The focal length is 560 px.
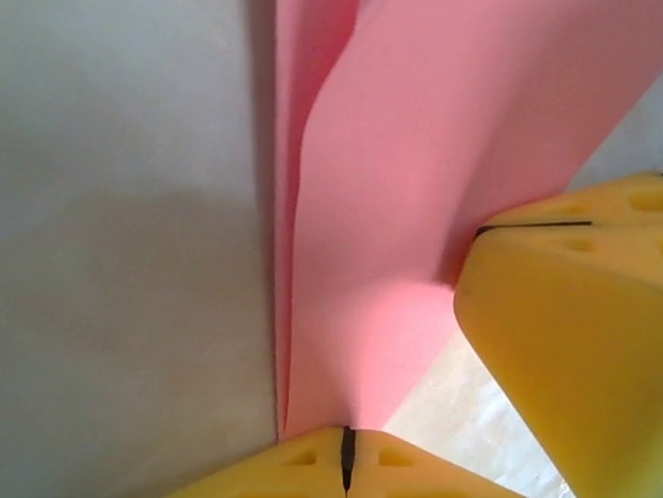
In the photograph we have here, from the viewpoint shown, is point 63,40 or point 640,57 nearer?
point 63,40

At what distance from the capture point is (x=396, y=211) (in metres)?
0.075

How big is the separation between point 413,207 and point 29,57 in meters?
0.049

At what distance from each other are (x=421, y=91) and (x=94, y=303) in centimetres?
4.5

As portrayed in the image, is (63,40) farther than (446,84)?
No

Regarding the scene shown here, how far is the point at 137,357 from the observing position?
63 millimetres

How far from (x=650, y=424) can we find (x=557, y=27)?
0.179 feet

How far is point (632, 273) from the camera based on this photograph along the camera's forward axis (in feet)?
0.202

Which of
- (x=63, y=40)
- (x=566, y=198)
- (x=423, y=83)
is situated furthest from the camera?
(x=566, y=198)

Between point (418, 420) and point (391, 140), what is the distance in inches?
2.38

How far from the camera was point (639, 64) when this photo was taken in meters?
0.097

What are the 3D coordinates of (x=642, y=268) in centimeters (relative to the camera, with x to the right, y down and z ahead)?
(3.6, 0.2, 6.4)

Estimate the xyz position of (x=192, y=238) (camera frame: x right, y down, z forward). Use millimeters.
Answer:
(-15, -1, 61)

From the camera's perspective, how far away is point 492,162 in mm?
83

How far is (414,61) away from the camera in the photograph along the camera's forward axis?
0.066m

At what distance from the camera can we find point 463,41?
0.069 metres

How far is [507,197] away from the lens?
0.089m

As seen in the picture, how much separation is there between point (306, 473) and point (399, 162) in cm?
4.3

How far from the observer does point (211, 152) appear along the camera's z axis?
0.058 m

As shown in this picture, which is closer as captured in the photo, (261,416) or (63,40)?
(63,40)

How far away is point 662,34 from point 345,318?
77mm

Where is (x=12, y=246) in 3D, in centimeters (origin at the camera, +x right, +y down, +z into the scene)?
(-2.9, 0.0, 5.0)

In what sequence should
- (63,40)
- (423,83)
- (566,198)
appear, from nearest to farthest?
(63,40) → (423,83) → (566,198)
